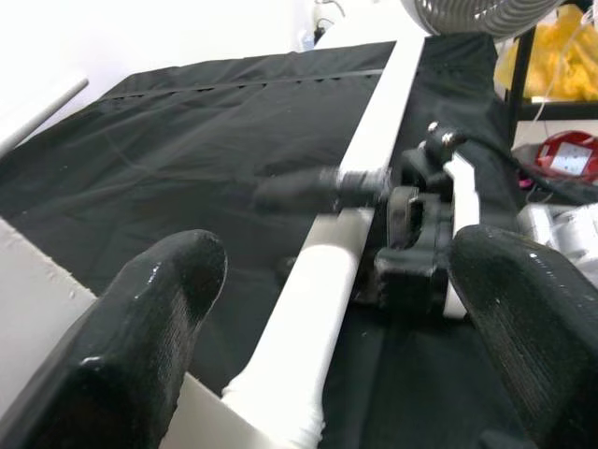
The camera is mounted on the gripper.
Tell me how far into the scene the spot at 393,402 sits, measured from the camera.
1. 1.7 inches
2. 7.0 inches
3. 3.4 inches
2
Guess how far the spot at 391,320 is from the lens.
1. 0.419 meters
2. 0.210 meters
2
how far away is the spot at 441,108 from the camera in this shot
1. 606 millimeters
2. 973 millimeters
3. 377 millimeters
3
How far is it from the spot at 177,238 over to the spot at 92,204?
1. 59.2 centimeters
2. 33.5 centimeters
2
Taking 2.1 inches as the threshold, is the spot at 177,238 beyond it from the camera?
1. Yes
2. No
1
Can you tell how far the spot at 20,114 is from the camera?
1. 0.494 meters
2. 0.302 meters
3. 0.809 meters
1
